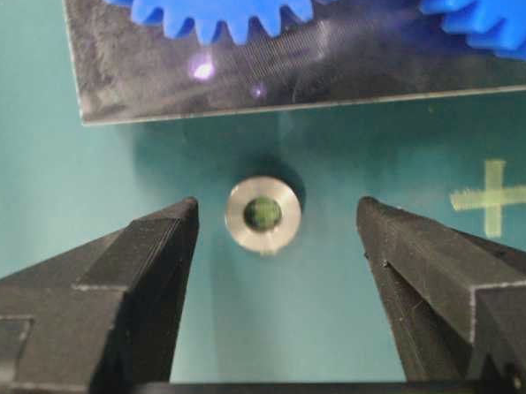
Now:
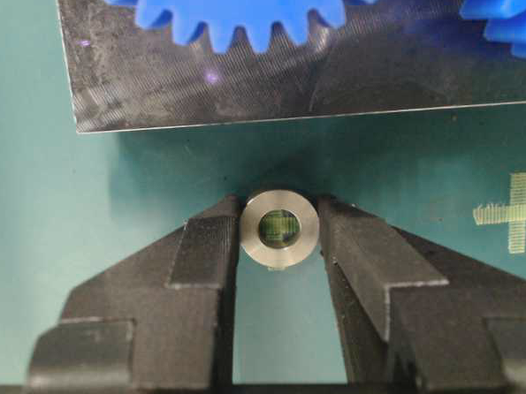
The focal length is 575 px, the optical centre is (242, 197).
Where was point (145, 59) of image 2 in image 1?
[143, 56]
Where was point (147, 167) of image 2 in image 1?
[147, 158]
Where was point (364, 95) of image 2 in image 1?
[342, 87]
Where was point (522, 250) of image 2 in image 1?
[498, 233]
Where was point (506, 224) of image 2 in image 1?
[483, 209]
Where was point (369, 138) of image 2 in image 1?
[351, 129]
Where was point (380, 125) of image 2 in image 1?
[362, 116]
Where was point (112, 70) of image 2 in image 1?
[114, 66]
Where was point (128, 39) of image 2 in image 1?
[128, 38]
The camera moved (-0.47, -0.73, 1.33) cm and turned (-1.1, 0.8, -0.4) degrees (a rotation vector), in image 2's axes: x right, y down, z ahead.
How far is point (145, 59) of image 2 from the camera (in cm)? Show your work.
Same point in image 1: (143, 56)
Lens distortion: small
With the camera's turn undone = (143, 56) rotated by (1.1, -0.8, 0.4) degrees = (135, 43)
Disparity in y = 43 - 59 = -16 px
Pixels from centre = 43 - 197 = -154 px
Depth = (focal length * move down - pixels from centre * move ahead) / disparity = (575 * (-0.73) - (-154) * 1.33) / (-16) = (-419.75 - (-204.82)) / (-16) = -214.93 / (-16) = 13.4 cm
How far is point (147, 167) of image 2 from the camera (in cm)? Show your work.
Same point in image 1: (147, 158)
Lens distortion: small
With the camera's turn undone = (147, 158) rotated by (1.1, -0.8, 0.4) degrees = (139, 146)
Disparity in y = 146 - 167 = -21 px
Pixels from centre = 146 - 197 = -51 px
Depth = (focal length * move down - pixels from centre * move ahead) / disparity = (575 * (-0.73) - (-51) * 1.33) / (-21) = (-419.75 - (-67.83)) / (-21) = -351.92 / (-21) = 16.8 cm
